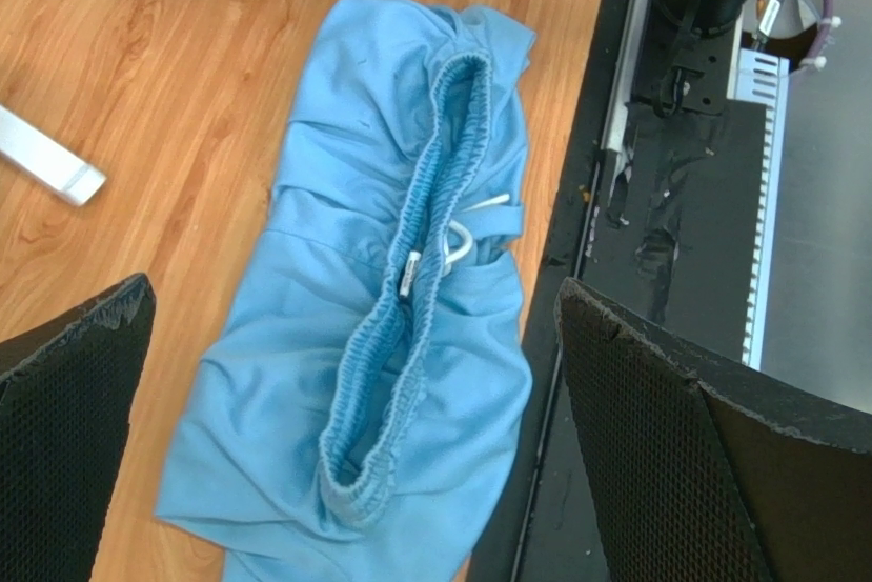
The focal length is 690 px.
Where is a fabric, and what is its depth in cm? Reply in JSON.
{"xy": [344, 443], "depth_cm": 40.0}
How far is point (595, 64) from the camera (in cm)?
56.2
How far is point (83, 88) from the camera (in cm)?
55.6
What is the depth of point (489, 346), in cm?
44.8
